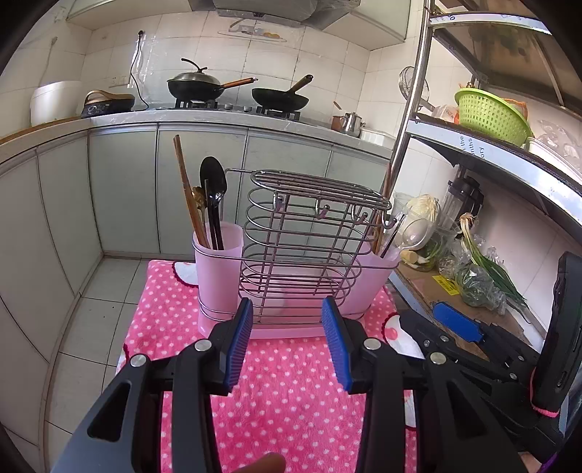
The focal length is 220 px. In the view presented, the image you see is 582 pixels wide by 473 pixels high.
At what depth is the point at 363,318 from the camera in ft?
1.323

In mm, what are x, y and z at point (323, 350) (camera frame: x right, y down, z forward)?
(56, 166, 331)

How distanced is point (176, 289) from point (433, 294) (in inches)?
22.53

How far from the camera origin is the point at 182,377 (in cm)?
6.0

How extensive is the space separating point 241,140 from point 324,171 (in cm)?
41.3

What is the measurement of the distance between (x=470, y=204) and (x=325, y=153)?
0.672 m

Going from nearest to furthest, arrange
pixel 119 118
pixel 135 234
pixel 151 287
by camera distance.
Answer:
pixel 151 287
pixel 119 118
pixel 135 234

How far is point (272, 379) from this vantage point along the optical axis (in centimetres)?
27.3

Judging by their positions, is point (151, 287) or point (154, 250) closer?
point (151, 287)

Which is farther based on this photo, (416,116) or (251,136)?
(251,136)

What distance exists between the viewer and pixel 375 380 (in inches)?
2.40

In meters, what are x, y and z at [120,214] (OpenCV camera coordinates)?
(-0.823, -0.159, 0.869)

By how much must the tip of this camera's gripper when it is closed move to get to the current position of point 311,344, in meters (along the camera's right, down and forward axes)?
(0.037, 0.122, 0.205)

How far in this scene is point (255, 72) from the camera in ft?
3.610

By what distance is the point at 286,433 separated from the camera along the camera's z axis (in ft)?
0.674

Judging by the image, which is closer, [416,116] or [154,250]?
[416,116]

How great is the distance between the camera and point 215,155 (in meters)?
0.860

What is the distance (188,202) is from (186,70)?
54.99 inches

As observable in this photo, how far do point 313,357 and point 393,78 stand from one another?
4.877 feet

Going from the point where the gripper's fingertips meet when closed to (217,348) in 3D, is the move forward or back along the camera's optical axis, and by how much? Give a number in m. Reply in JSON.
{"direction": "back", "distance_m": 0.049}

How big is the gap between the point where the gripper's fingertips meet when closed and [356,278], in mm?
194

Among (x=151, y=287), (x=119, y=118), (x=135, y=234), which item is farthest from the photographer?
(x=135, y=234)

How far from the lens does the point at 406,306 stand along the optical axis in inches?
20.86

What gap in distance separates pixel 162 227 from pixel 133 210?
0.574ft

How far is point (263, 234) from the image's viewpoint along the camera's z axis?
114.7 centimetres

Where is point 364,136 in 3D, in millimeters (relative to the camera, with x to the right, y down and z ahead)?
(442, -645, 1145)

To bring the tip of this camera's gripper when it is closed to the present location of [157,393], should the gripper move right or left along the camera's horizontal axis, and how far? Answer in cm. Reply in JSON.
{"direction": "left", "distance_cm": 5.1}
